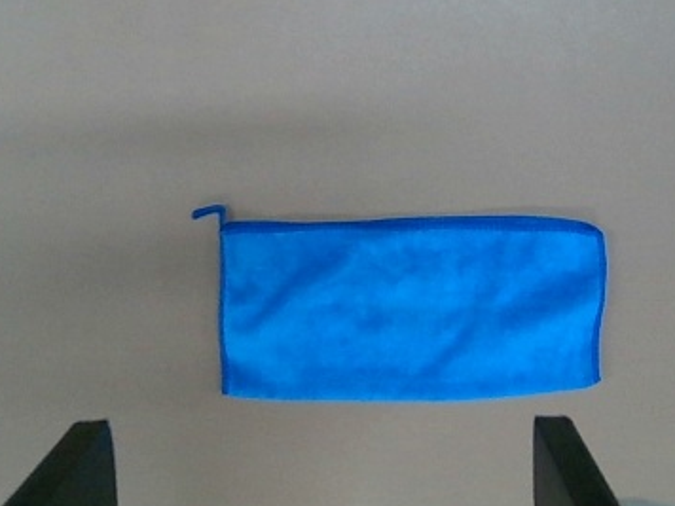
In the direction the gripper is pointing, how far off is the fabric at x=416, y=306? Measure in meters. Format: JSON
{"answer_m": 0.40}
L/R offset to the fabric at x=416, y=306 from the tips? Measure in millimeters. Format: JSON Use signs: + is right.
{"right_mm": 49}
